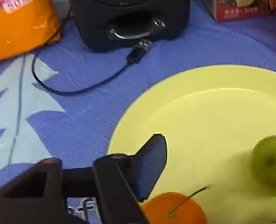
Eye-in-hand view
For this image, determine the depth of the spot at (x=60, y=202). (Unit: centimetres) Number only.
7.9
Along the viewing direction, how far away is the spot at (x=59, y=187) (centimetres)? Number only.
8.6
I'm wondering how far the spot at (x=59, y=187) is from the spot at (x=226, y=216). (Unit: centimetres) Number only.
13.5
Tell me the distance from the viewpoint to the green fruit at (x=267, y=159). (Unit: centimetres) Number only.
18.4
